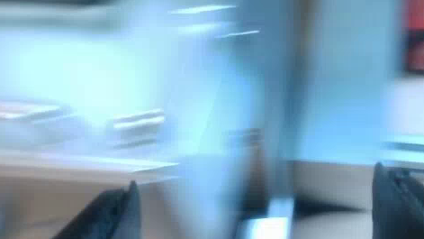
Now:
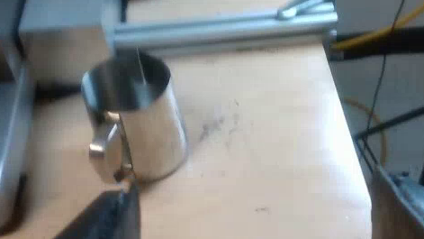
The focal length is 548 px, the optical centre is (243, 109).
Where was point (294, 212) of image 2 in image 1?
out of view
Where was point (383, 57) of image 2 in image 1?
out of view
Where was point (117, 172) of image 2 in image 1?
out of view
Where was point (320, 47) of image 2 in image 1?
out of view
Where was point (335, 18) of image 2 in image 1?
out of view
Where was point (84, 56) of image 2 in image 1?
[357, 189]
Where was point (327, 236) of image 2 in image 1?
out of view
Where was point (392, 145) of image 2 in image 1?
out of view
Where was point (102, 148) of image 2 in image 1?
out of view
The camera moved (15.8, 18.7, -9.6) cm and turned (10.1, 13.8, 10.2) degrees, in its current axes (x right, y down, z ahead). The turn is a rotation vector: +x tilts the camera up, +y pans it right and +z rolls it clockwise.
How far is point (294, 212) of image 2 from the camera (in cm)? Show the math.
In image 1: out of view, so can't triangulate
Estimated depth ≈ 45.5 cm
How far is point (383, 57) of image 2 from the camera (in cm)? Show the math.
In image 1: out of view, so can't triangulate
Estimated depth ≈ 171.5 cm
